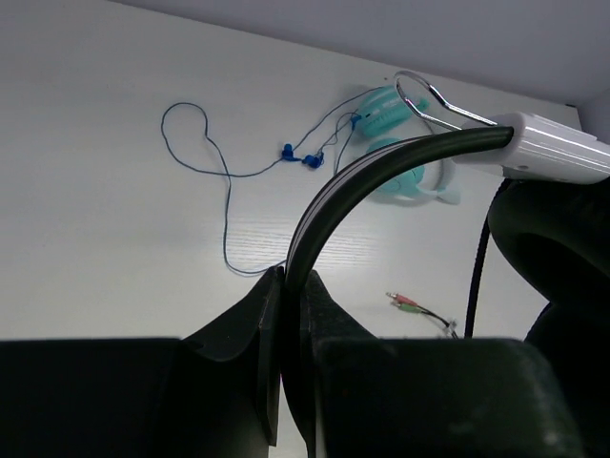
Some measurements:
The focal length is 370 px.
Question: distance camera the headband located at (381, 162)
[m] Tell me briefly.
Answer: Roughly 0.113 m.

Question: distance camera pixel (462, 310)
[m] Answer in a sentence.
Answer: I'd estimate 0.569 m.

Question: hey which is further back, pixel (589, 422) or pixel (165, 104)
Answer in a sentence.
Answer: Pixel (165, 104) lies farther out.

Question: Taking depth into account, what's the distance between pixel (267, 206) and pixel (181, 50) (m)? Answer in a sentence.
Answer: My estimate is 0.251 m.

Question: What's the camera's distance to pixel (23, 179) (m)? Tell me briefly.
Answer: 0.411 m, roughly.

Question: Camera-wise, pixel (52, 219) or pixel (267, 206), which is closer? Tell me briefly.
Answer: Should be pixel (52, 219).

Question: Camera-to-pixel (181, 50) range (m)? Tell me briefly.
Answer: Depth: 0.516 m.

